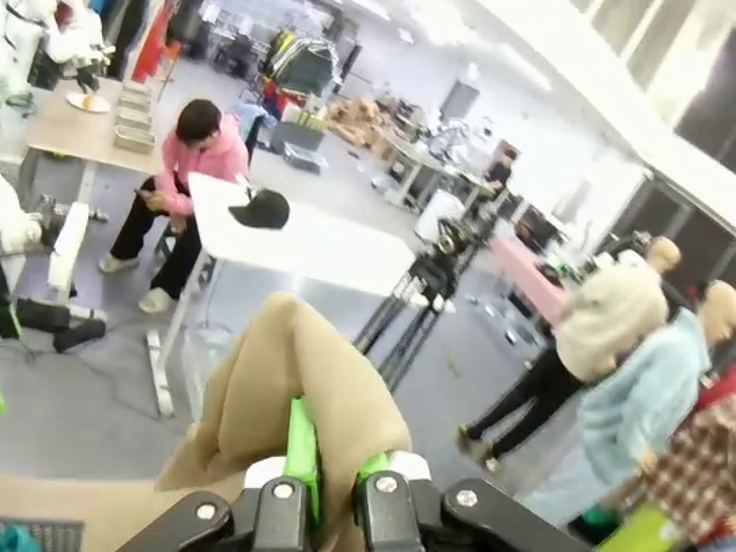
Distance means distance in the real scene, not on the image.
The distance of the spot at <159, 320> from the spot at <640, 64> is about 6.22 m.
The distance of the spot at <329, 241> from the spot at <343, 229> is about 0.22 m.
The distance of the spot at <695, 499> from the spot at <225, 354> is about 2.30 m.
The camera is separated from the spot at <343, 229> by 2.30 m.
